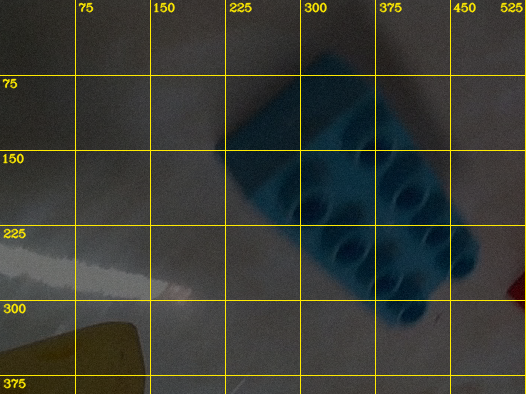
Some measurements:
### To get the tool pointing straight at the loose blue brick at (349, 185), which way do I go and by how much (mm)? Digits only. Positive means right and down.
[2, -15]

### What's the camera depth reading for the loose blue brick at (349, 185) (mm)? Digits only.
113

